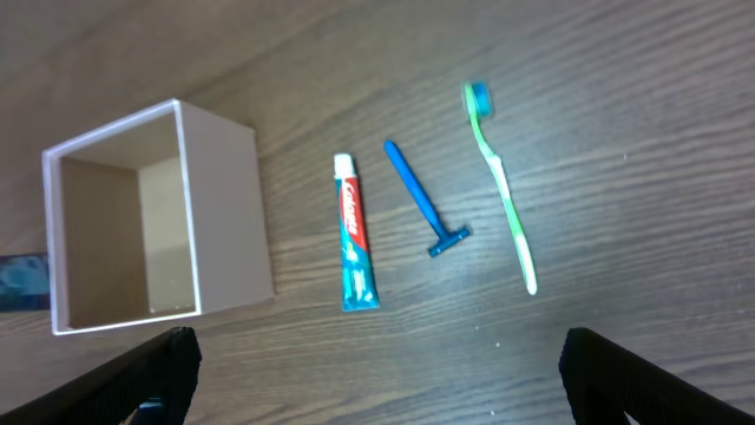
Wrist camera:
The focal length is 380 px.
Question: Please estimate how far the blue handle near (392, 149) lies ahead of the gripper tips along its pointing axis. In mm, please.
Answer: 277 millimetres.

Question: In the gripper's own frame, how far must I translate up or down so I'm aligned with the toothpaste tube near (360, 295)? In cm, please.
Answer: The TCP, moving up or down in the end effector's frame to center on the toothpaste tube near (360, 295), needs to go 14.7 centimetres down.

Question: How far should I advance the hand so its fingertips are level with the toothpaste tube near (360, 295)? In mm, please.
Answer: Approximately 218 millimetres.

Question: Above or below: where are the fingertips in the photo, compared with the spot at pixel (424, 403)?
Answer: The fingertips appear above the spot at pixel (424, 403) in the photo.

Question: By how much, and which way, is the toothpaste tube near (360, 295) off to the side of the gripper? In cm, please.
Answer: For the toothpaste tube near (360, 295): 1.4 centimetres to the left.

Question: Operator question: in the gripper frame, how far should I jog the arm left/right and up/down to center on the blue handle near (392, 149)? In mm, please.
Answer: The sideways and vertical offset from the gripper's axis to the blue handle near (392, 149) is 15 millimetres to the right and 25 millimetres down.

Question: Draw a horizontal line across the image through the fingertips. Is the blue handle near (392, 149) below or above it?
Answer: In the image, the blue handle near (392, 149) is above the fingertips.

